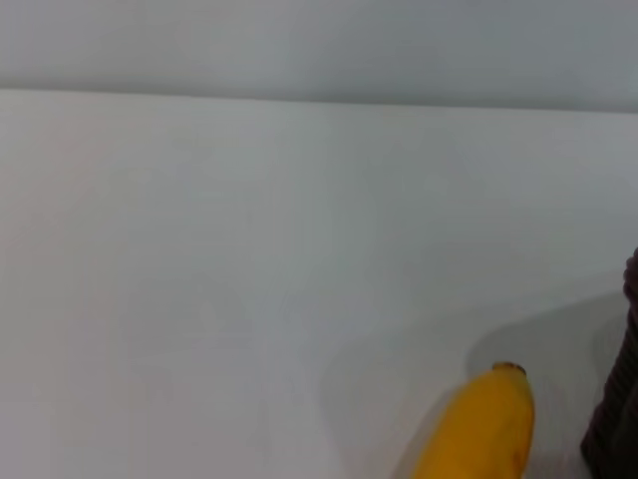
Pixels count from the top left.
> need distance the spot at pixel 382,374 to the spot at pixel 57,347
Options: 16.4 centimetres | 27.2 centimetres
16.4 centimetres
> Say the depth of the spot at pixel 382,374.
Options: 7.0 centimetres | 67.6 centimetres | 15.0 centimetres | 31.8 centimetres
31.8 centimetres
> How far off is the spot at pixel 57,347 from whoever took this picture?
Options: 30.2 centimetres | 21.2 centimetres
30.2 centimetres
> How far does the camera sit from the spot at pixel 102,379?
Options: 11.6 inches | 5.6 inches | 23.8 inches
11.6 inches
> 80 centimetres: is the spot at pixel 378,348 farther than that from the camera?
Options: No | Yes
No
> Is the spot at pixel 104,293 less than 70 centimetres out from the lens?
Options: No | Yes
Yes
